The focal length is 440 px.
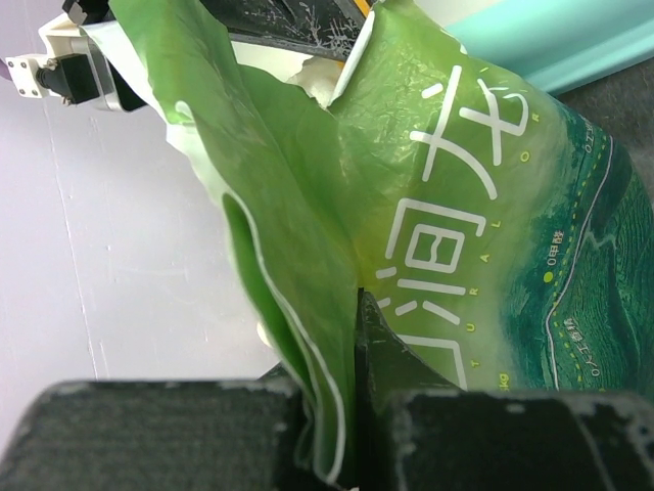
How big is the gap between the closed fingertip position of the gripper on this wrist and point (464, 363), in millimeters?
47

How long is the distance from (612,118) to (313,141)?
0.240m

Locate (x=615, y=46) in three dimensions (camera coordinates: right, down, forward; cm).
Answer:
(13.0, -9.0, 18.8)

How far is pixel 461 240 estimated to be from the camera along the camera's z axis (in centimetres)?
15.4

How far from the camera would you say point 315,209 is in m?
0.127

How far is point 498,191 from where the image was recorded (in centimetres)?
15.8

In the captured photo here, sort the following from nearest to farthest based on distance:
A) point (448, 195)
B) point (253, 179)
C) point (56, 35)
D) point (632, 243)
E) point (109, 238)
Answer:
point (253, 179) → point (448, 195) → point (632, 243) → point (56, 35) → point (109, 238)

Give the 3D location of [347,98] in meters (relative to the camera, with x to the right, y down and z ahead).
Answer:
(0.007, -0.050, 0.150)

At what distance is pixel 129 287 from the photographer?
0.576 m

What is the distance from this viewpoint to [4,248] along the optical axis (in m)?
0.518

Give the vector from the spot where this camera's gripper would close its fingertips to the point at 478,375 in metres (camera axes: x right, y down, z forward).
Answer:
(0.046, 0.029, 0.010)

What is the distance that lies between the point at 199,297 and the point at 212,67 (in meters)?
0.554

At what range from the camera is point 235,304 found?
25.47 inches

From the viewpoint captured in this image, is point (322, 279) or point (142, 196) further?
point (142, 196)

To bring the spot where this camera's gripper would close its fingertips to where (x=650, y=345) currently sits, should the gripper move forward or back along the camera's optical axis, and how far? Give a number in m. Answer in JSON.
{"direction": "forward", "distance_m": 0.045}

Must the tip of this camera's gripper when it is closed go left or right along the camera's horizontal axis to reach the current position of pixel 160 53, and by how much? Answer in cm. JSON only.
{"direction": "left", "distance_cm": 4.2}

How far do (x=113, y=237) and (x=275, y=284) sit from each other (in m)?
0.566

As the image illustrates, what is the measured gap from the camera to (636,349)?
0.615 ft

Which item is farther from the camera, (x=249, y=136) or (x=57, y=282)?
(x=57, y=282)

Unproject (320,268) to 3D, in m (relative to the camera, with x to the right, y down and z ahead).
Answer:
(-0.001, 0.005, 0.103)

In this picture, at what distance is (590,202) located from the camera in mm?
179

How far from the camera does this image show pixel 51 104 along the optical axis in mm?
583

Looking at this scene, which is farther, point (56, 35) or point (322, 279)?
point (56, 35)

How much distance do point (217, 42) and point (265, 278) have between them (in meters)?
0.061

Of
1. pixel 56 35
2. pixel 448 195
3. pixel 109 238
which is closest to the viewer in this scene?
pixel 448 195

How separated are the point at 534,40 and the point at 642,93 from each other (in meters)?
0.114

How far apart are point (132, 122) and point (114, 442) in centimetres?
67.9
